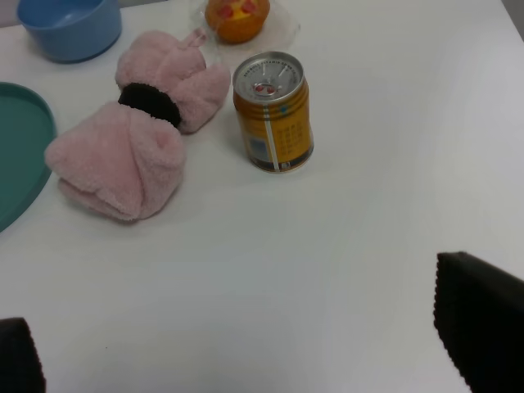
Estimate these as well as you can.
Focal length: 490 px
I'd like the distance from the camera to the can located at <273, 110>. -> around 0.372 metres
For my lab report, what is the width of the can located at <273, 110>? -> around 0.058 metres
